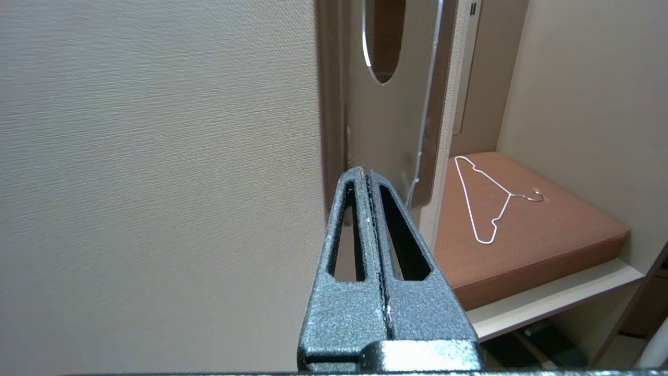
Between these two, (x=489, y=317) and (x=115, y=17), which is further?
(x=489, y=317)

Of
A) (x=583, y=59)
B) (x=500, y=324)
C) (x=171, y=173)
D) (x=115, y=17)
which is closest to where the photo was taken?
(x=115, y=17)

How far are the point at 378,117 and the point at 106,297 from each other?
208mm

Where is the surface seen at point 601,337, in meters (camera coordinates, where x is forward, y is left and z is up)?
(0.868, -0.690, -0.379)

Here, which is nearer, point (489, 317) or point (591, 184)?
point (489, 317)

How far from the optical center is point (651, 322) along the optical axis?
3.343 ft

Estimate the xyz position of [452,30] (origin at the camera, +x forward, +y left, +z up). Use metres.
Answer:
(0.191, -0.066, 0.090)

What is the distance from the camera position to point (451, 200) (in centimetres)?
83.6

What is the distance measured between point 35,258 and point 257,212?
0.126 meters

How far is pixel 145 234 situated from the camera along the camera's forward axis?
0.683 ft

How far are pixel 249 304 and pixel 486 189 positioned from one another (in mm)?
763

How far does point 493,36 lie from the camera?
885 millimetres

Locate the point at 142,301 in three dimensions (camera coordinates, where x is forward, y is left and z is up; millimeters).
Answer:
(229, 130, -75)

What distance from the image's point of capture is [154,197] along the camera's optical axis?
0.656 feet

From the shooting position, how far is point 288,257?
258mm

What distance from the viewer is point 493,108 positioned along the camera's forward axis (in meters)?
1.004

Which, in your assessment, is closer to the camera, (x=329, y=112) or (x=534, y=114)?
(x=329, y=112)

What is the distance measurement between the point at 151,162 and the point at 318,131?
10.0 cm

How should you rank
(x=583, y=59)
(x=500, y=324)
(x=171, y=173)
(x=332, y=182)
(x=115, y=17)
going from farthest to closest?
(x=583, y=59) > (x=500, y=324) > (x=332, y=182) > (x=171, y=173) > (x=115, y=17)

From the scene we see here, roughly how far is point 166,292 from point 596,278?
85.9 cm

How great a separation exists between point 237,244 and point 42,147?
0.392 ft

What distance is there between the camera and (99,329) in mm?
227

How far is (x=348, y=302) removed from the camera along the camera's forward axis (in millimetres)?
76
